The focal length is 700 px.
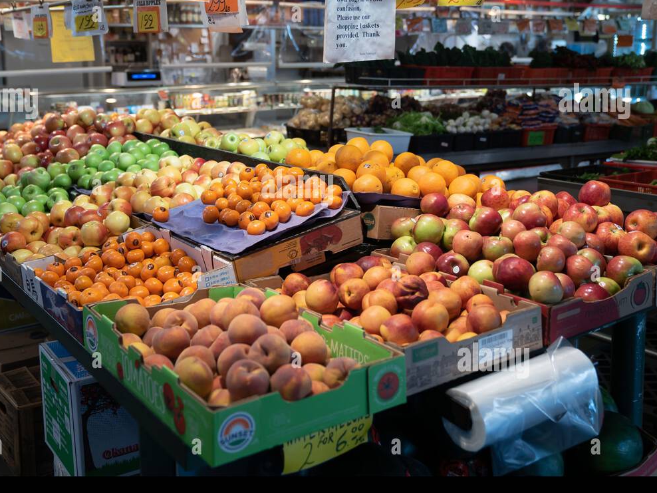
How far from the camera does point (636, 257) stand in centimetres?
294

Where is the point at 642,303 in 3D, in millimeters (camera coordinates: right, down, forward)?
(1259, 228, 2877)

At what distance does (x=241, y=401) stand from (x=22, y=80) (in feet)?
34.1

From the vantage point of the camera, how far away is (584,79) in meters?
7.68

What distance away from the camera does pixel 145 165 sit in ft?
14.7

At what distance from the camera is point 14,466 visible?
3589 millimetres

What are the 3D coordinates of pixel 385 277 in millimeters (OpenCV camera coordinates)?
(214, 117, 2663)

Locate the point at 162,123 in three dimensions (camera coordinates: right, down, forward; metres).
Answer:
(-1.33, -0.99, 5.54)

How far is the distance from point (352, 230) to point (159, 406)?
1399 mm

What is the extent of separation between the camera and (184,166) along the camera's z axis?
4.32m

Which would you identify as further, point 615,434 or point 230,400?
point 615,434

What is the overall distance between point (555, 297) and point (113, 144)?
3.50 meters

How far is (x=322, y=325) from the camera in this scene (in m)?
2.34

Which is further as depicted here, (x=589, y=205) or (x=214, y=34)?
(x=214, y=34)

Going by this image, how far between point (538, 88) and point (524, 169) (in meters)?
0.87

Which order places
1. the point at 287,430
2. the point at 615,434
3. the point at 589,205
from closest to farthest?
the point at 287,430 → the point at 615,434 → the point at 589,205

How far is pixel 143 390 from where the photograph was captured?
2050 millimetres

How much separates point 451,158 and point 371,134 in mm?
914

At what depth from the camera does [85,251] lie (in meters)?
3.28

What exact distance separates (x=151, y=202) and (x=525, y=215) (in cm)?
186

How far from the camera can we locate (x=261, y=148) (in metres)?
4.29

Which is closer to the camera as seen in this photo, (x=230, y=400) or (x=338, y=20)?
(x=230, y=400)

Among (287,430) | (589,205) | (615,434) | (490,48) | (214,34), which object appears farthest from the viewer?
(214,34)
